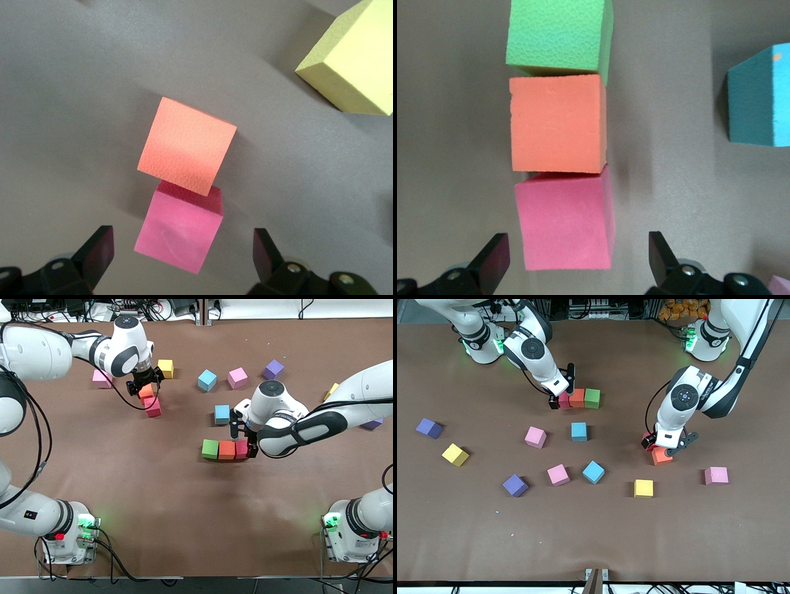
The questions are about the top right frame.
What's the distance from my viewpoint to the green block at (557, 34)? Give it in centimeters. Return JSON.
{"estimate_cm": 14.7}

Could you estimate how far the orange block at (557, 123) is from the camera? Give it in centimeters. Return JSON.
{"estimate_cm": 15.0}

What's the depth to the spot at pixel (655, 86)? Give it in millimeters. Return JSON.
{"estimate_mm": 199}

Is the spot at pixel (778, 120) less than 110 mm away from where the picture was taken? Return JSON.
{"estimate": false}

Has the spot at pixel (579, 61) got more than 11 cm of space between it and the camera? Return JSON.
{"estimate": true}

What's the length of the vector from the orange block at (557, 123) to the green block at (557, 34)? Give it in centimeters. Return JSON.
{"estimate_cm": 5.5}

